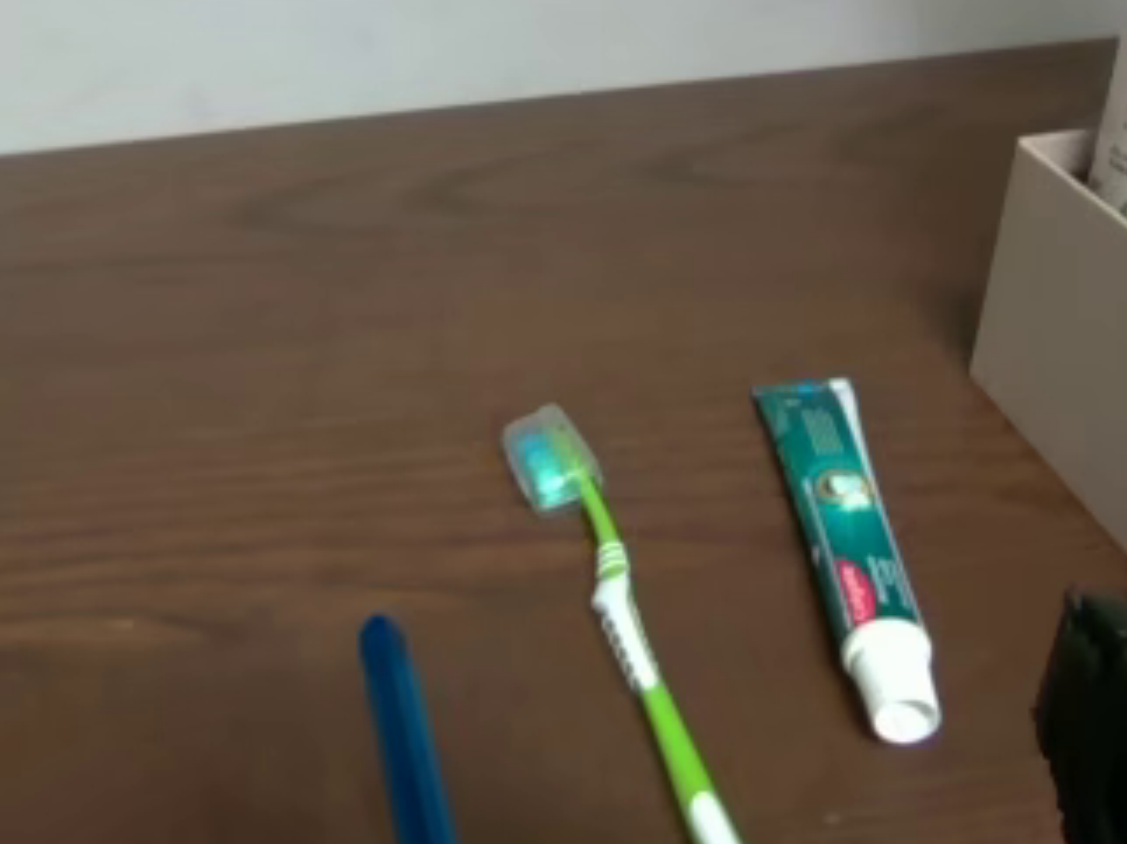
Input: teleop here, will the small toothpaste tube at (806, 411) fit between the pads at 50 millimeters open? Return a boolean.
Output: true
Input: Give me the depth of the green toothbrush. A rough figure will do. Reply in plain English.
Output: The image puts the green toothbrush at a depth of 363 millimeters.
